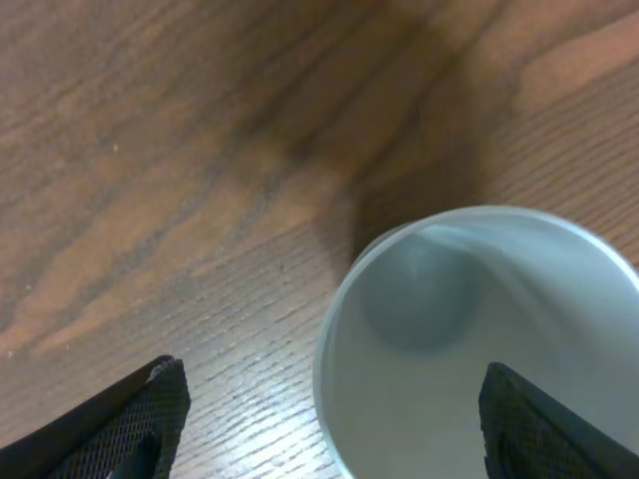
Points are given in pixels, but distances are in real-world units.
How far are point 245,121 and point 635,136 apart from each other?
0.493 ft

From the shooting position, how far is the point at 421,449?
0.121 metres

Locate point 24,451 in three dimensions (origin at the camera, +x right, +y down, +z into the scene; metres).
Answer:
(-0.040, 0.029, 0.059)

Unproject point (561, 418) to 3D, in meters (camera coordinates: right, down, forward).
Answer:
(0.038, 0.028, 0.066)

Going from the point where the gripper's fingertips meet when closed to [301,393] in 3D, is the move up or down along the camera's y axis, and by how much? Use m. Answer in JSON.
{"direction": "down", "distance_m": 0.030}

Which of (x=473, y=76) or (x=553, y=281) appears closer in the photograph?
(x=553, y=281)

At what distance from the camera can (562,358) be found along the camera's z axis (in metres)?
0.125

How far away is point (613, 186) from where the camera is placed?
164 millimetres

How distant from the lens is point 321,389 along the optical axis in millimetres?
95

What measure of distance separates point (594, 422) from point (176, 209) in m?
0.154

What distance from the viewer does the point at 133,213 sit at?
174 mm

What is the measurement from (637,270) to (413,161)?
99mm

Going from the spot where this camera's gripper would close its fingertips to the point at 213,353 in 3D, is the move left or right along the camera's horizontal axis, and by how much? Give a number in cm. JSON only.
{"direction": "left", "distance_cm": 4.5}

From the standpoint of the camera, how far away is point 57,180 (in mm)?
174

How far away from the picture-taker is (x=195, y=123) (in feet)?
0.554

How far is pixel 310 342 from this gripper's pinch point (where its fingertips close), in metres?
0.083

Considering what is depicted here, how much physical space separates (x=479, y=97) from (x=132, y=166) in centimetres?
13.8

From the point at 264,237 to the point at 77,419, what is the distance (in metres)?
0.110

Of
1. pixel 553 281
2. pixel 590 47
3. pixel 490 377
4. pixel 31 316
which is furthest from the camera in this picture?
pixel 31 316

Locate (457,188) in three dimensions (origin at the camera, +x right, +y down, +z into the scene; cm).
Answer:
(5.4, -2.0, 16.7)

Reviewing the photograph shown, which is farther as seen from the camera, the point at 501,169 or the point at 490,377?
the point at 501,169

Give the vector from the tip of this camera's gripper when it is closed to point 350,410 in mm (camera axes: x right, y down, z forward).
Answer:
(7, 11, 20)

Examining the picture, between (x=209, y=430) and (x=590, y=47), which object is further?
(x=209, y=430)

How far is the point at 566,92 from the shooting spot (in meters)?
0.161

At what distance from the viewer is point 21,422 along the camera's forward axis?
0.187 metres

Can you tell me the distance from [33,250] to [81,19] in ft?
0.307

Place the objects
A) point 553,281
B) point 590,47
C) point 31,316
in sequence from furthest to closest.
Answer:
point 31,316 → point 590,47 → point 553,281
